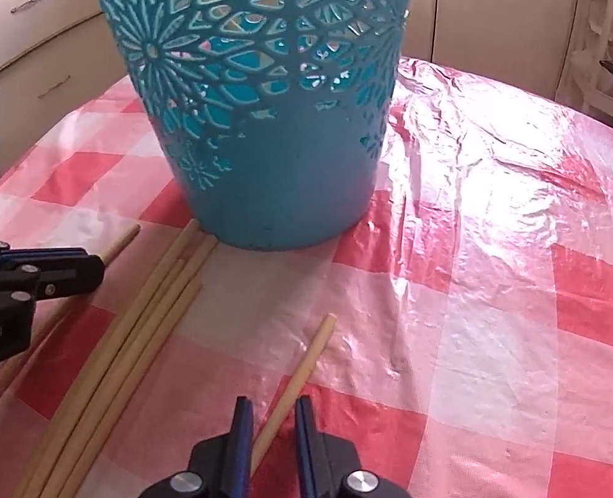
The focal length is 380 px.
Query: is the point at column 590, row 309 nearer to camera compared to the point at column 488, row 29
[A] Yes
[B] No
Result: A
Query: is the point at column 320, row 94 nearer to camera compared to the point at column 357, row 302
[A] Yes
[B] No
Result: A
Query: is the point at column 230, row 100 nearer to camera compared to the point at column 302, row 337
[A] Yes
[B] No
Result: A
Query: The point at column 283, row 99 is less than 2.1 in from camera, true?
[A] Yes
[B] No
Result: B
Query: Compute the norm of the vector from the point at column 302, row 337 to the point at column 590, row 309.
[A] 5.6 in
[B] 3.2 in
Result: A
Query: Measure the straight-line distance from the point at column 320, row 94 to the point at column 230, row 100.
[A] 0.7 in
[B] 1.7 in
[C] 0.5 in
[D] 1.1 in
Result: D
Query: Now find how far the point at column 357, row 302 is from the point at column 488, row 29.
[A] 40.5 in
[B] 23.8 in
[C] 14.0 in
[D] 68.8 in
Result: A
